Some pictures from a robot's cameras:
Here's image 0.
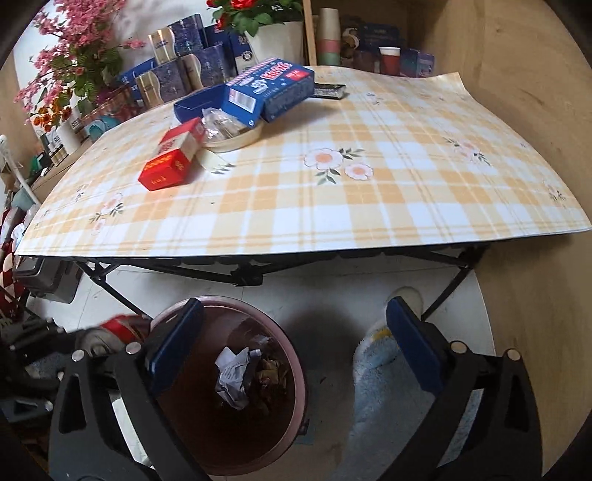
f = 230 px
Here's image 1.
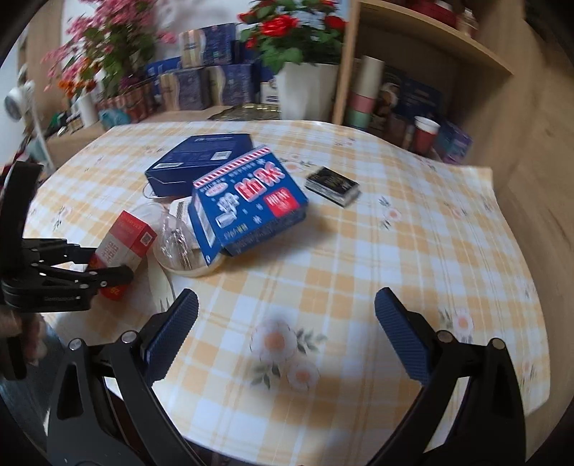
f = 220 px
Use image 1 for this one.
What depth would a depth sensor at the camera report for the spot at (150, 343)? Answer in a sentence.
It's roughly 2.4 inches from the lens.
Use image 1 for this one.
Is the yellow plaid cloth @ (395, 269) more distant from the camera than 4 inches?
yes
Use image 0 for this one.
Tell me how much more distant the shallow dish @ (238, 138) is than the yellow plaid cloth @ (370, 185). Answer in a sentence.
It's 2.1 inches farther away.
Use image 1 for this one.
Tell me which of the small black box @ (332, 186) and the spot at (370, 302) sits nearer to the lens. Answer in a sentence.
Pretty sure it's the spot at (370, 302).
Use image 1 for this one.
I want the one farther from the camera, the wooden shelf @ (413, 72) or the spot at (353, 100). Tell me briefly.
the wooden shelf @ (413, 72)
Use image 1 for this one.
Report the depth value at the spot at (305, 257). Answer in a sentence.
The spot at (305, 257) sits about 9.2 inches away.
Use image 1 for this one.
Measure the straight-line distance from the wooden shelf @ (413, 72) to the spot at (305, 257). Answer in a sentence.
That's roughly 30.7 inches.
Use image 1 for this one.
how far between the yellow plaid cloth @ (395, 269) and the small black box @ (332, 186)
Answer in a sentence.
The distance is about 5.4 inches.
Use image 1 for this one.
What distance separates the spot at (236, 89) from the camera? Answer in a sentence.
The spot at (236, 89) sits about 25.6 inches away.
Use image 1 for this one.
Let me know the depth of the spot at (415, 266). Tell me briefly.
9.1 inches from the camera.
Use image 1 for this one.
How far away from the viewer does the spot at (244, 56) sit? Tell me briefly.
23.3 inches, roughly.
